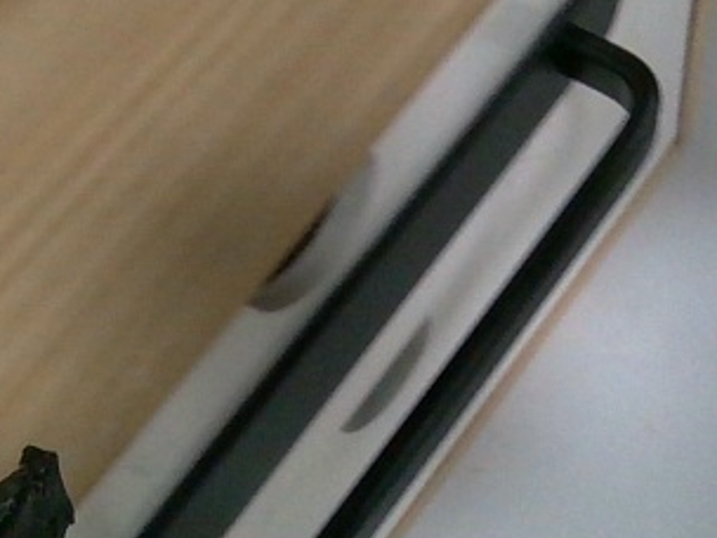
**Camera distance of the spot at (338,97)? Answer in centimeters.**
17.9

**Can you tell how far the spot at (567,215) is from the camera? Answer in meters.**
0.219

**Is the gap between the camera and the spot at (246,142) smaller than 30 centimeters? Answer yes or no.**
yes

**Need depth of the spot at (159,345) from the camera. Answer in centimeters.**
16.4

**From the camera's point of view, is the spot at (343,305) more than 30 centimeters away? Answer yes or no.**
no

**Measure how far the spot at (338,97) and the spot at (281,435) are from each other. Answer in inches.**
2.7

